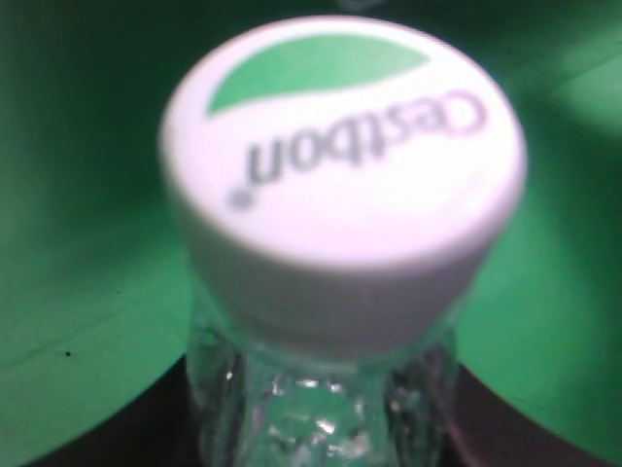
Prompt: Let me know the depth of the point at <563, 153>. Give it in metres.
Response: 0.371 m

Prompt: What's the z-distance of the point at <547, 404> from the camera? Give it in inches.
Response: 12.0 in

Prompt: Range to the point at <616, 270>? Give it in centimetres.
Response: 33.3 cm

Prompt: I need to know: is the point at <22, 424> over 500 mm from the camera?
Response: nope

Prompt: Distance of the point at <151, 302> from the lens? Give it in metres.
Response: 0.344 m

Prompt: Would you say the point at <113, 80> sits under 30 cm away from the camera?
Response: nope

